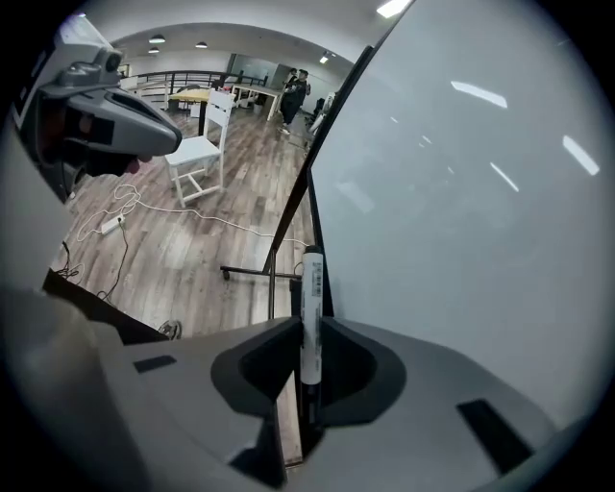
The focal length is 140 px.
Point [371, 184] and the marker @ [309, 316]: distance? Answer: 14 centimetres
Is point [276, 137] at less than 120 centimetres from the camera? Answer yes or no. Answer: No.
How far does point [243, 257] lie from the point of view of this shot? Answer: That's 101 centimetres.
